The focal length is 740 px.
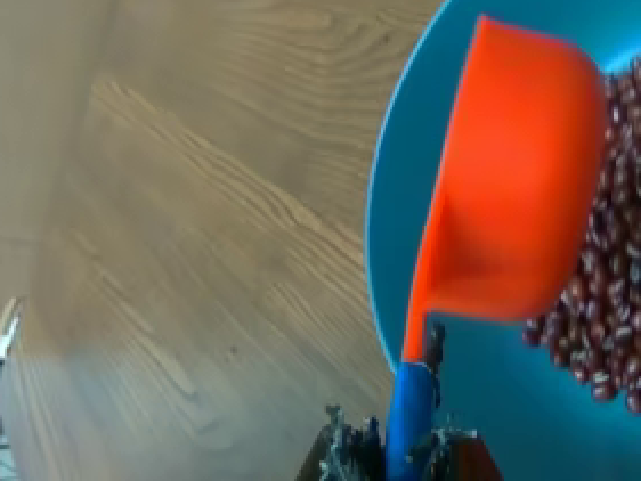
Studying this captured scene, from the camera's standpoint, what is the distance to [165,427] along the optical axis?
592 millimetres

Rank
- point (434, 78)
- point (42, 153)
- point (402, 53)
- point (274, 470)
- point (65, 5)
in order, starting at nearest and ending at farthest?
point (434, 78) < point (402, 53) < point (274, 470) < point (65, 5) < point (42, 153)

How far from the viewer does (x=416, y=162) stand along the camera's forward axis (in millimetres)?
263

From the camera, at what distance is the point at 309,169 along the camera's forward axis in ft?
1.593

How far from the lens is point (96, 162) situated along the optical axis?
2.736 ft

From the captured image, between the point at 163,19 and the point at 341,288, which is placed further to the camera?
the point at 163,19

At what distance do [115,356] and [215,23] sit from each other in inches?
12.06

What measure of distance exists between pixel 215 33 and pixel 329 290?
0.303m

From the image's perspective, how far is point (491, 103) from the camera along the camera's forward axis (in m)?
0.129

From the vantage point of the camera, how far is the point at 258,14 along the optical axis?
583mm

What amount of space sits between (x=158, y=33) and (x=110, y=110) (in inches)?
4.64

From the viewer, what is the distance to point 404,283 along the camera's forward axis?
254 millimetres

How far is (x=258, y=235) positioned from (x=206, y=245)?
0.253 feet

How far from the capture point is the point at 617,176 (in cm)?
23.0

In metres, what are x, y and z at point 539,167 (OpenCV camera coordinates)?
(0.039, -0.013, 0.127)

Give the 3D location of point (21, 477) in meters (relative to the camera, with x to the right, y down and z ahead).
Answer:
(-0.309, 0.248, 0.845)

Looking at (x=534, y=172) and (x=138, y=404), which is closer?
(x=534, y=172)

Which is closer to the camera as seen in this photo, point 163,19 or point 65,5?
point 163,19

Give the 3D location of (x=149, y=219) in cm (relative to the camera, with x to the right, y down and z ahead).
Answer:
(-14.9, -2.0, 68.7)

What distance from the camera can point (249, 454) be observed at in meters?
0.489

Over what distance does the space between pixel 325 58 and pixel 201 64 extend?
19.6 centimetres

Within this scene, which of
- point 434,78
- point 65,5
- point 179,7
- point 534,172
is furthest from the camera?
point 65,5

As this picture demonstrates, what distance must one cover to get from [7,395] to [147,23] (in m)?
0.469
